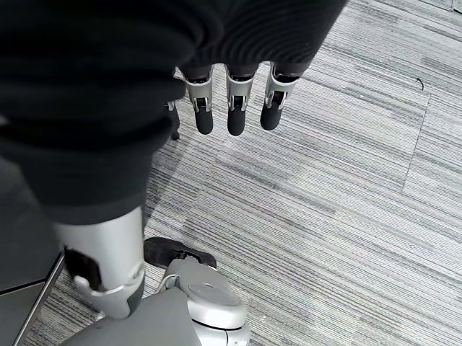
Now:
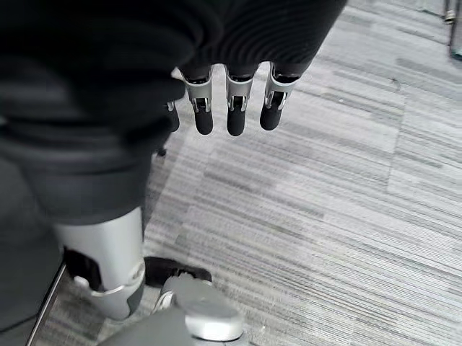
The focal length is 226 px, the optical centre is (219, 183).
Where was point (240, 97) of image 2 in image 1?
on the gripper
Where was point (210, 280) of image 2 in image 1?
[215, 265]
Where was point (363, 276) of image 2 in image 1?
[371, 276]
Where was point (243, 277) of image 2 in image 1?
[248, 266]
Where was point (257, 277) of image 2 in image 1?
[262, 268]
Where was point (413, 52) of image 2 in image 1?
[440, 53]
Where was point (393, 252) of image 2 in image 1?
[403, 255]
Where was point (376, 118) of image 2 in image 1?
[397, 117]
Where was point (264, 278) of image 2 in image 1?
[269, 269]
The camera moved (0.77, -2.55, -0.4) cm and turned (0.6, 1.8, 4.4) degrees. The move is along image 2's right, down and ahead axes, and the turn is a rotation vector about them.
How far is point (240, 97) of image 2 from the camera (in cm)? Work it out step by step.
Same point in image 1: it moves with the camera, so can't triangulate
Depth by eye: about 17.0 cm
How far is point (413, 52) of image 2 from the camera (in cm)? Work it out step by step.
Same point in image 1: (440, 53)
Lens distortion: small
Corrected for the turn = (440, 53) rotated by (-0.6, -1.8, -4.4) degrees = (415, 44)
Parallax in y = 44 - 52 = -8 px, too small to triangulate
Depth by eye: about 65.0 cm
